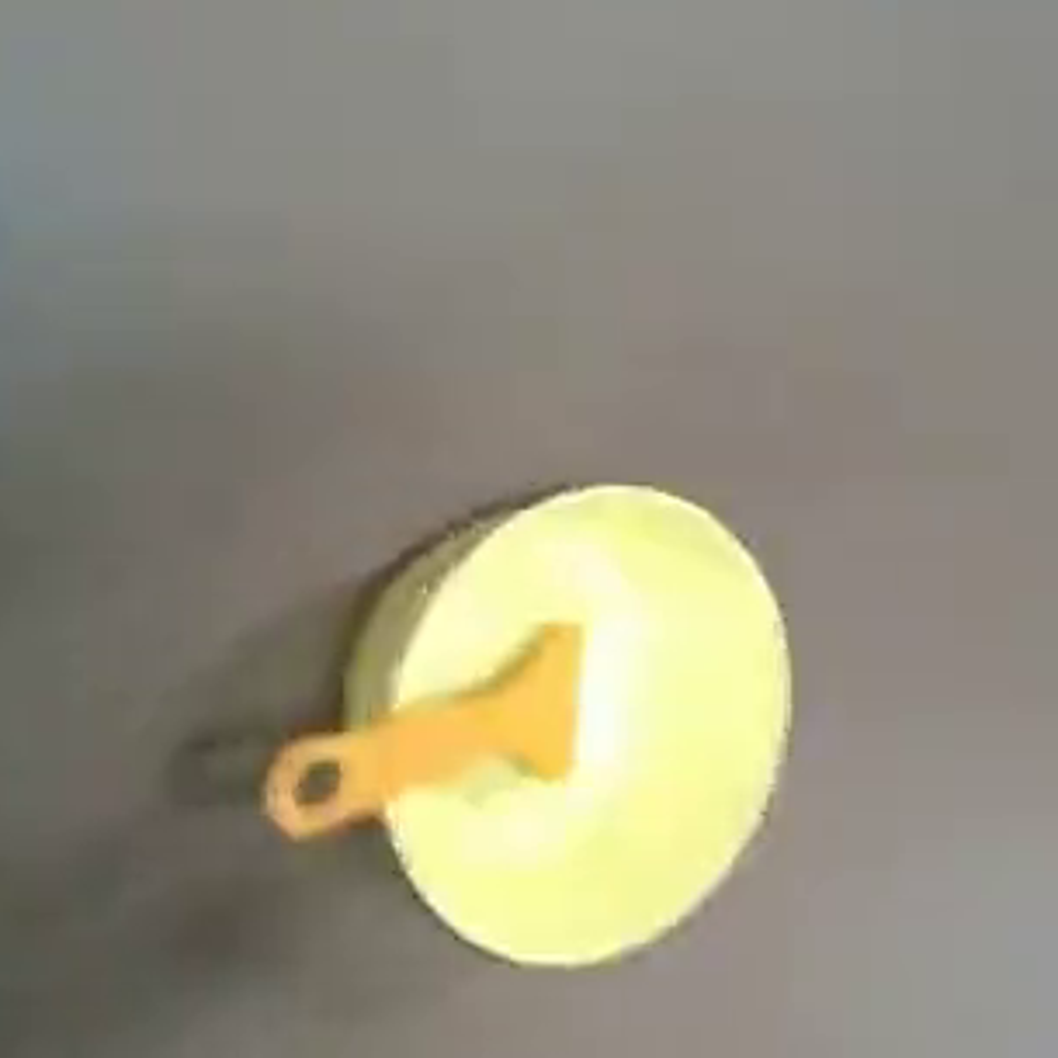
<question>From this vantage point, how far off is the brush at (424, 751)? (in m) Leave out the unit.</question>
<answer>0.300</answer>
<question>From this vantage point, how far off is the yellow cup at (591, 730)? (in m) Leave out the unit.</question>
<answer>0.375</answer>
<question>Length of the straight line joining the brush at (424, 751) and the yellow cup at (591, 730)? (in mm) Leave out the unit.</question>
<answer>83</answer>
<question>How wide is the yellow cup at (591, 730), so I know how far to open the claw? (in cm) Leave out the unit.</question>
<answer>11.8</answer>
